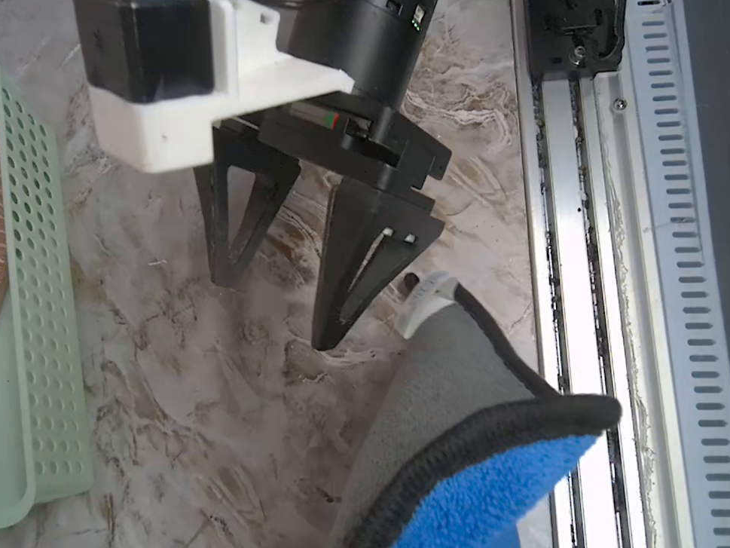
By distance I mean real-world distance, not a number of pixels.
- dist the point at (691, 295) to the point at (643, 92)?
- It comes to 161 millimeters.
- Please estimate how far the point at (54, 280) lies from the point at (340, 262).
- Around 289 millimeters, point to point.
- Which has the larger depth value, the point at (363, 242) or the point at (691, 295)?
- Looks like the point at (691, 295).
